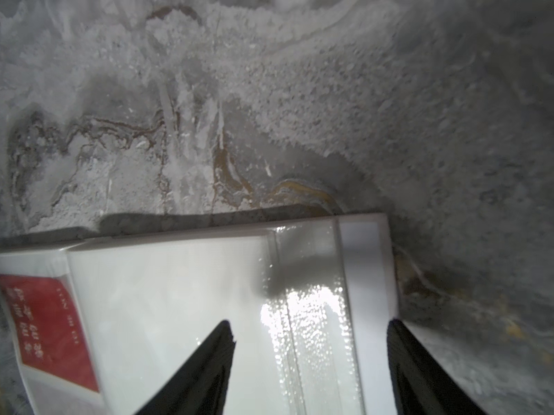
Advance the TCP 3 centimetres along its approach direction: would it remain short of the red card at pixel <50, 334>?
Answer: Yes
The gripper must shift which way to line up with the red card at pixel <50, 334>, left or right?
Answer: Left.
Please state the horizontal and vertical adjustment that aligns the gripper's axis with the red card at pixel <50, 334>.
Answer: Left by 22.2 centimetres, down by 9.3 centimetres.
